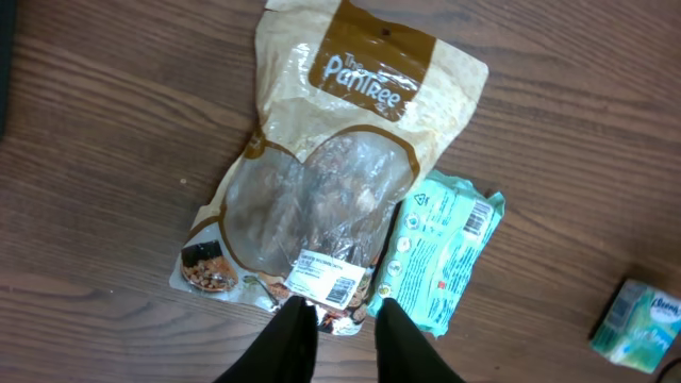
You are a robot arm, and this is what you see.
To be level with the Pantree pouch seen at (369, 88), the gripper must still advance 15.9 cm.
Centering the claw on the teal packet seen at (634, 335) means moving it 26.3 cm to the right and 17.8 cm down.
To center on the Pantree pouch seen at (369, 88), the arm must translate right.
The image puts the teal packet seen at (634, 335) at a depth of 30.6 cm.
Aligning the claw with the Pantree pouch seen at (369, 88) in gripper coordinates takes 1.9 cm to the right and 3.4 cm up.
